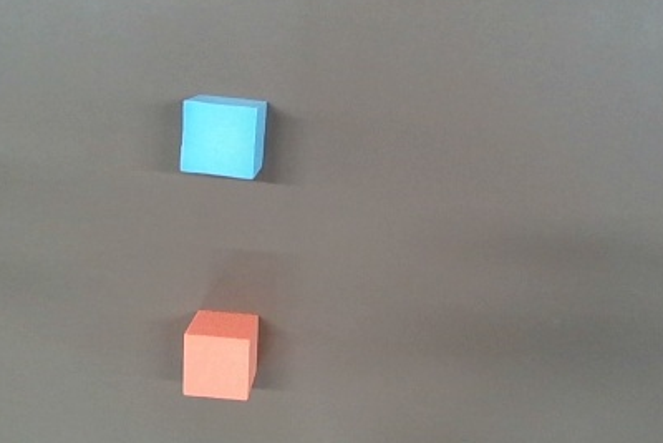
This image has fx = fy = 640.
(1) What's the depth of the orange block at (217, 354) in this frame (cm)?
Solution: Approx. 58.3 cm
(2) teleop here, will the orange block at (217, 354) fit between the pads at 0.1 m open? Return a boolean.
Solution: True
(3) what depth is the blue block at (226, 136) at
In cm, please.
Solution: Approx. 52.4 cm
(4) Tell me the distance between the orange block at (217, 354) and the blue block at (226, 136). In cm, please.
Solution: Approx. 19.7 cm
